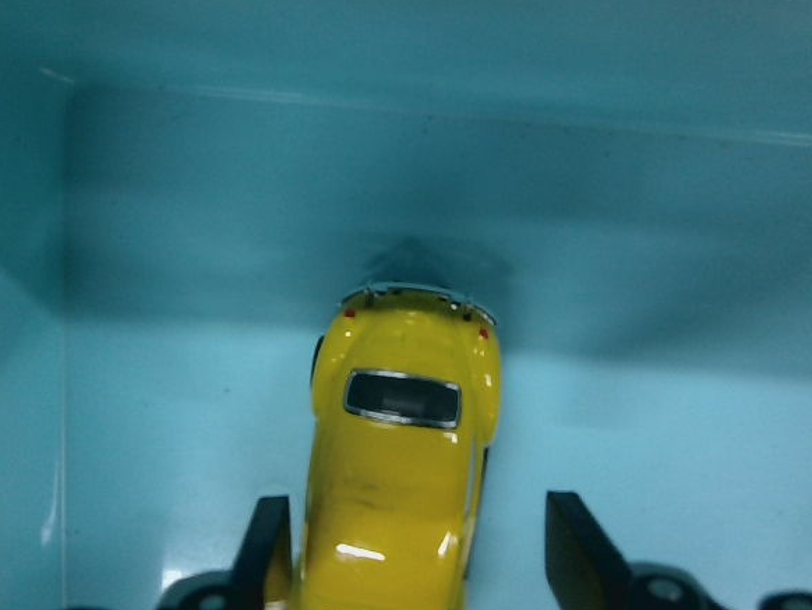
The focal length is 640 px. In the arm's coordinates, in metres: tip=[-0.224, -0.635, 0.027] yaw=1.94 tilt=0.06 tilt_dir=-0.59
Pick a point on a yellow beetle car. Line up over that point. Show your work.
Yellow beetle car: pixel (402, 487)
Where the gripper would land: (417, 529)
Gap right in the picture ≈ -0.004 m
Gap up in the picture ≈ 0.018 m
Picture right, in the arm's axes = (cos(yaw), sin(yaw)) = (cos(1.94), sin(1.94)) = (-0.361, 0.933)
Picture up, in the arm's axes = (-sin(yaw), cos(yaw)) = (-0.933, -0.361)
Move = gap right · picture right + gap up · picture up = -0.004 · (-0.361, 0.933) + 0.018 · (-0.933, -0.361) = (-0.015, -0.010) m
Goal = tip + move = (-0.224, -0.635) + (-0.015, -0.010) = (-0.239, -0.645) m
Length of the move = √((-0.015)² + (-0.010)²) = 0.018 m
Lined up before moving (within 0.02 m)? 0.018 < 0.02, so yes
